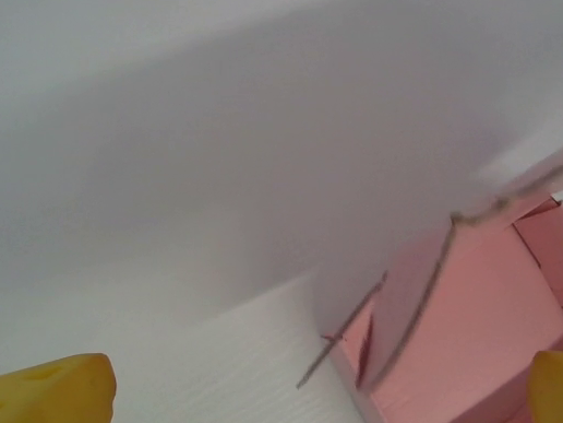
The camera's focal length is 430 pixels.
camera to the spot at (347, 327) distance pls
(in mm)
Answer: 240 mm.
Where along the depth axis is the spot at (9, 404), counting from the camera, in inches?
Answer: 2.8 in.
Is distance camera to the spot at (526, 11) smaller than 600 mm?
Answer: Yes.
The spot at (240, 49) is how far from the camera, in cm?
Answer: 26.9 cm.
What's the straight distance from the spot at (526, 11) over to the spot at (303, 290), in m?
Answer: 0.271 m.
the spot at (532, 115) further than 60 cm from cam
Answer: No.
